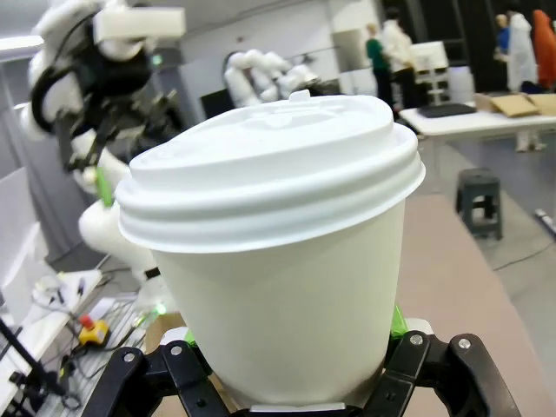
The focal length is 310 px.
Taking depth into account, what's the distance between the point at (425, 47) and the point at (29, 159)? Round it. Don't use digits. Five hundred fifty-two centimetres
Depth estimate for the point at (31, 270), please. Round it. Don't use digits. Seventy-seven centimetres
how far between the point at (520, 218) and the point at (401, 103)
Round it. Don't use digits. Two hundred sixty-seven centimetres
Compare the depth of the point at (520, 218) and the point at (376, 33); which is closer to the camera? The point at (520, 218)
From where the camera is, is the point at (401, 103) the more distant one compared to the point at (29, 159)? Yes
